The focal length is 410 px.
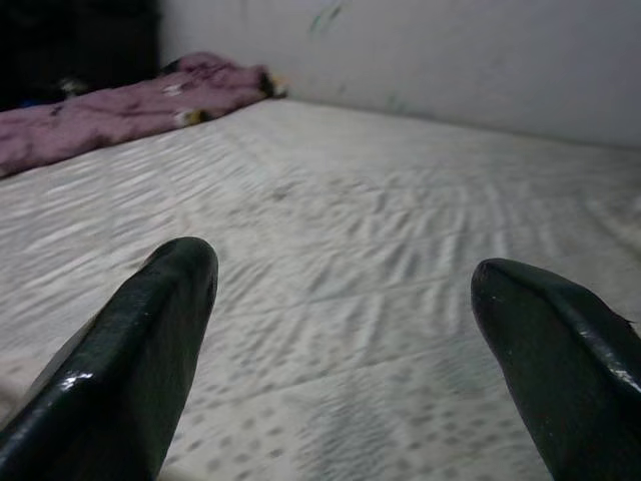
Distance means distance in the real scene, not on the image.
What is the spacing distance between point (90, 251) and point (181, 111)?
28.16 inches

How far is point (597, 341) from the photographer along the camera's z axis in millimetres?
62

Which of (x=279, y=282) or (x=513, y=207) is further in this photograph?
(x=513, y=207)

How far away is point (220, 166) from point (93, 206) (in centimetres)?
26.2

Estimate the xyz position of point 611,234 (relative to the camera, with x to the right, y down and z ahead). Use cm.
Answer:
(48.6, -0.7, 67.4)

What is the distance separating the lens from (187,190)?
2.299 ft

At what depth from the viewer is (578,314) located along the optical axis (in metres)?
0.067

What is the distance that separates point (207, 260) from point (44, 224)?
1.933 feet

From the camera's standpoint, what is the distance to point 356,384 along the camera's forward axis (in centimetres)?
34.7

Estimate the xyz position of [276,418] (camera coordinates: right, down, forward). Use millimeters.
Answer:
(-34, 137, 311)

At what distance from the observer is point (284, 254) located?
1.753ft

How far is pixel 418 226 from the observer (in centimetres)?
64.0

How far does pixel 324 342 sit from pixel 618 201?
765 millimetres

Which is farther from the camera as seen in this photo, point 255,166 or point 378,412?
point 255,166

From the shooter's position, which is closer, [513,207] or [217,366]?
[217,366]

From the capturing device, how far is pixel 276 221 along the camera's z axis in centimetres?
61.7

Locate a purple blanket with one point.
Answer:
(120, 99)

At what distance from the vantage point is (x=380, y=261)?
1.764ft
